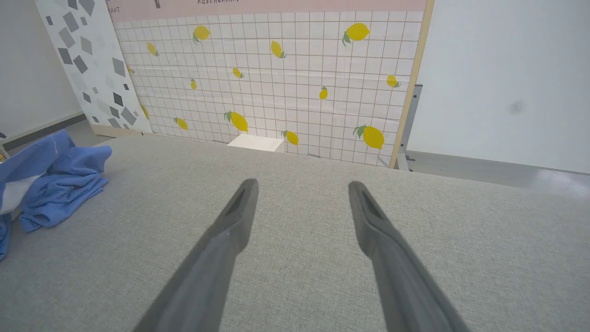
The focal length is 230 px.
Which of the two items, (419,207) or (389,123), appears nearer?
(419,207)

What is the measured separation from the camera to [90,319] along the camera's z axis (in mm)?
188

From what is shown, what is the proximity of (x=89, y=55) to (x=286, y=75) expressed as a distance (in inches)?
40.30

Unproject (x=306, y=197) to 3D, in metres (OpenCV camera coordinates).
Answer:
(0.016, 0.047, 0.329)

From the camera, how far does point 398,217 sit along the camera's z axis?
29.4cm

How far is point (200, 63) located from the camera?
912 mm

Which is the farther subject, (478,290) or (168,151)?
(168,151)

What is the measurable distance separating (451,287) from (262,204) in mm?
229

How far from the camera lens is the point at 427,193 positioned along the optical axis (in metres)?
0.338

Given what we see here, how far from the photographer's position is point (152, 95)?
1.080m

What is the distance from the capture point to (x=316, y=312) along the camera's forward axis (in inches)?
7.82

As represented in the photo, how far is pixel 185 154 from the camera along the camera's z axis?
1.470 feet

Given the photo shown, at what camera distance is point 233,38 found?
0.818 metres

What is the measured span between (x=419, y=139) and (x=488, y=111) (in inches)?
9.70

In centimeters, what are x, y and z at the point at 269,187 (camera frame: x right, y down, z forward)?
(-3.9, 3.5, 34.9)

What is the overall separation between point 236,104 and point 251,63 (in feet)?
0.606

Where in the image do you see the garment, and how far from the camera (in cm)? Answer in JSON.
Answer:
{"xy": [55, 179], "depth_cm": 29.4}

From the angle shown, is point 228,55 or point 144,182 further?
point 228,55
